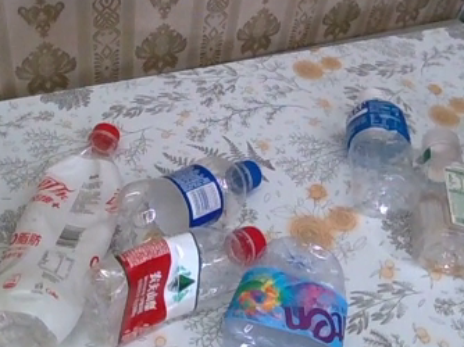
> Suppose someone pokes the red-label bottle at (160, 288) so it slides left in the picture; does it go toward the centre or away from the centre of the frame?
away from the centre
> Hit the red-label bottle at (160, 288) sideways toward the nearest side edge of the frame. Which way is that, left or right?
left
